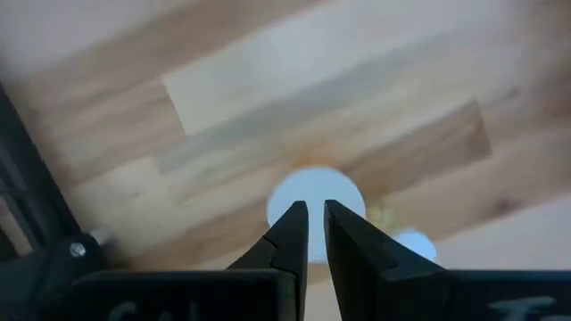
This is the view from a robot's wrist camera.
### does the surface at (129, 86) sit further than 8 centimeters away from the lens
yes

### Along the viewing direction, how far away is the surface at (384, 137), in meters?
0.19 meters

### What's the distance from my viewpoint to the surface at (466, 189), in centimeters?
19 centimeters

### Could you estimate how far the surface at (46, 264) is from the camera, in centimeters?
18 centimeters

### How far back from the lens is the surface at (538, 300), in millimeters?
36 millimeters

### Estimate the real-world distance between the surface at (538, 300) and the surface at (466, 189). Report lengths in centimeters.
18 centimeters

